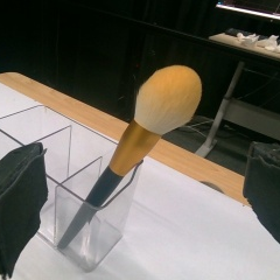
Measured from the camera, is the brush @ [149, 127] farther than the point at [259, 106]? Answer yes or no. No.
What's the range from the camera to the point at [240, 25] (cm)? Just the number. 172
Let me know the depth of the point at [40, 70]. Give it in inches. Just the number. 58
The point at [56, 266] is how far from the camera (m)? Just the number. 0.23
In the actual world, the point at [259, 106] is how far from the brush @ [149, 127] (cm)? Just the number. 181
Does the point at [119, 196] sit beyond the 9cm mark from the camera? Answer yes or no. Yes.
